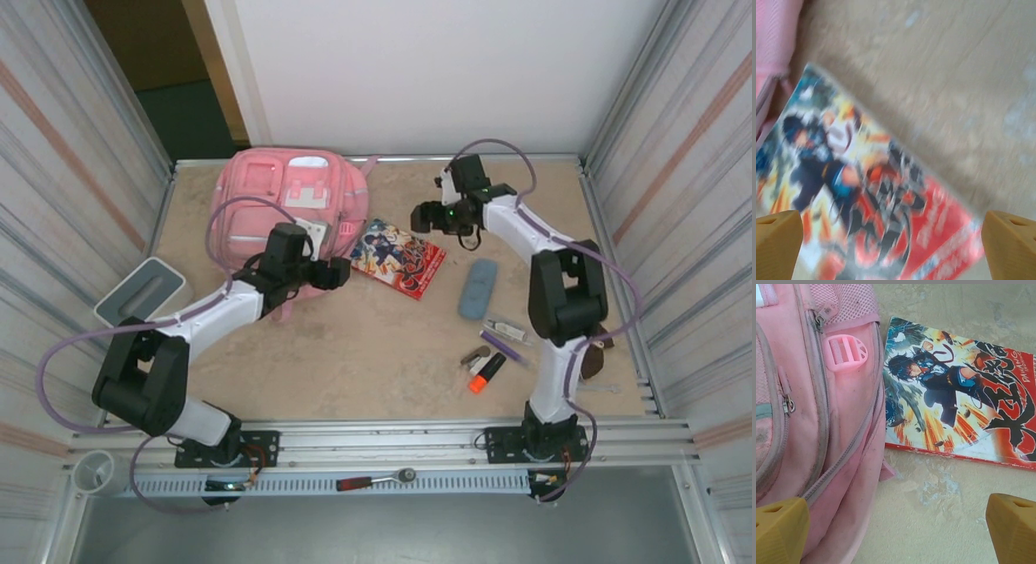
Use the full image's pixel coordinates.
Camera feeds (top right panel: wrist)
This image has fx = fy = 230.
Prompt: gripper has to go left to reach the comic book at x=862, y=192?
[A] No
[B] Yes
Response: B

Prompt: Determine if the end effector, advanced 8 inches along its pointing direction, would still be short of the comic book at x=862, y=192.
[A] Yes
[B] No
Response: B

